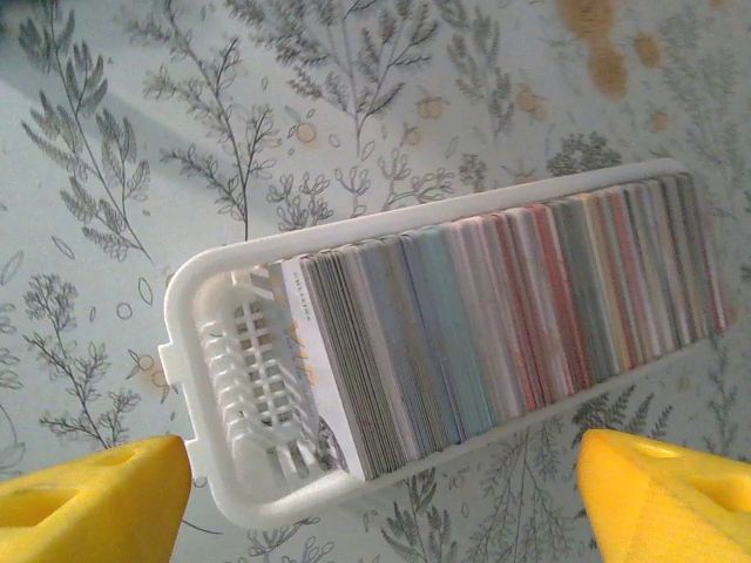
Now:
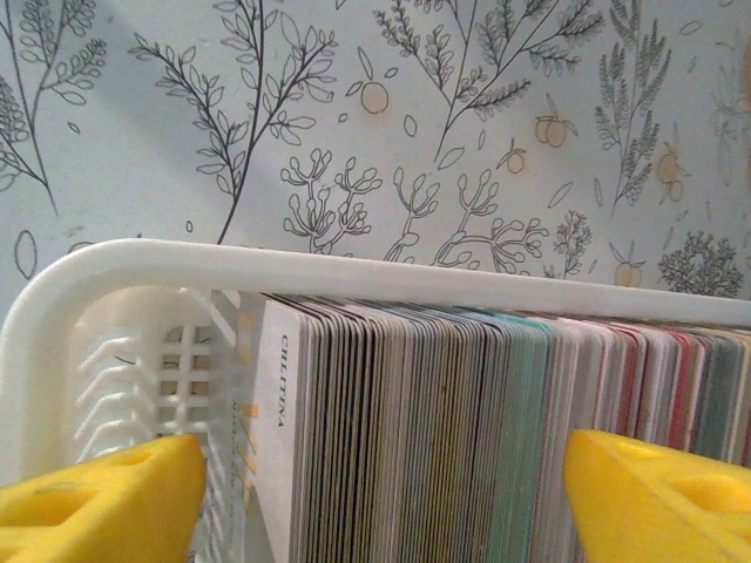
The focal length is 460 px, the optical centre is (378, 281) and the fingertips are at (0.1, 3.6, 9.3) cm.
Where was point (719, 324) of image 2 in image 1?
[571, 192]
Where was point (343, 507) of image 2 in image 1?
[355, 350]
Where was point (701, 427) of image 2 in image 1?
[569, 257]
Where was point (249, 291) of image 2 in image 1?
[271, 264]
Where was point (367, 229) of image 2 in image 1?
[330, 213]
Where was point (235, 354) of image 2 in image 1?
[275, 303]
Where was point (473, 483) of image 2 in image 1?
[424, 322]
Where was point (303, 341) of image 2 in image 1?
[303, 271]
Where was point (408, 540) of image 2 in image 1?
[398, 360]
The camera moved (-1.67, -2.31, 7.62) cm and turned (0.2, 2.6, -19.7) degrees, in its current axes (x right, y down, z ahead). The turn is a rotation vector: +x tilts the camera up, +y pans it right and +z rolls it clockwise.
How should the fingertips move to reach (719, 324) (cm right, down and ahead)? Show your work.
In image 1: (571, 192)
Lens distortion: small
Without the rotation = (571, 192) rotated by (-0.2, -2.6, 19.7) degrees = (565, 261)
Shift in x = 565 − 719 = -154 px
Pixels from centre = 565 − 378 = 187 px
Depth = (focal length × move right − pixels from centre × move ahead) / shift = (460 × (-1.67) − 187 × 7.62) / (-154) = (-768.2 − 1424.94) / (-154) = -2193.14 / (-154) = 14.2 cm
Right of the camera ≈ 10.7 cm
Down from the camera ≈ 1.4 cm
Offset = (right, down, depth) − fingertips = (10.7, 1.4, 14.2) − (0.1, 3.6, 9.3) = (10.6, -2.2, 4.9) cm
Between the fingers? no
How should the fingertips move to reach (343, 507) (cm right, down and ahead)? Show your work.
In image 1: (355, 350)
Lens distortion: small
Without the rotation = (355, 350) rotated by (-0.2, -2.6, 19.7) degrees = (312, 337)
Shift in y = 337 − 507 = -170 px
Pixels from centre = 337 − 281 = 56 px
Depth = (focal length × move down − pixels from centre × move ahead) / shift = (460 × (-2.31) − 56 × 7.62) / (-170) = (-1062.6 − 426.72) / (-170) = -1489.32 / (-170) = 8.8 cm
Right of the camera = (x − centre x) × depth / focal length = (343 − 378) × 8.8 / 460 = -0.7 cm
Down from the camera = (y − centre y) × depth / focal length = (507 − 281) × 8.8 / 460 = 4.3 cm
Offset = (right, down, depth) − fingertips = (-0.7, 4.3, 8.8) − (0.1, 3.6, 9.3) = (-0.8, 0.7, -0.5) cm
Between the fingers? yes
